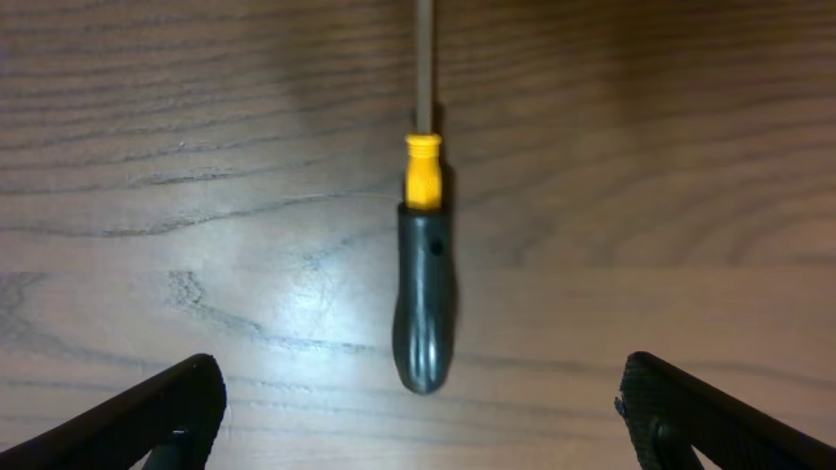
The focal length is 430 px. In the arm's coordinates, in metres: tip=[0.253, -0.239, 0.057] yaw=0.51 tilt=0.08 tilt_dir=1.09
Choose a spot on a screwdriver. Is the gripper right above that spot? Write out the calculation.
Screwdriver: at (425, 308)
Going straight down, the gripper lands at: (403, 276)
Error right in the picture ≈ 0.007 m
Error up in the picture ≈ -0.012 m
Picture right, in the arm's axes = (cos(yaw), sin(yaw)) = (cos(0.51), sin(0.51)) = (0.873, 0.488)
Picture up, in the arm's axes = (-sin(yaw), cos(yaw)) = (-0.488, 0.873)
Move = error right × picture right + error up × picture up = 0.007 × (0.873, 0.488) + (-0.012) × (-0.488, 0.873) = (0.012, -0.007) m
New position = tip + move = (0.253, -0.239) + (0.012, -0.007) = (0.265, -0.246) m
Length of the move = √(0.012² + (-0.007)²) = 0.014 m
Lined up (within 0.02 m)? 0.014 < 0.02, so yes
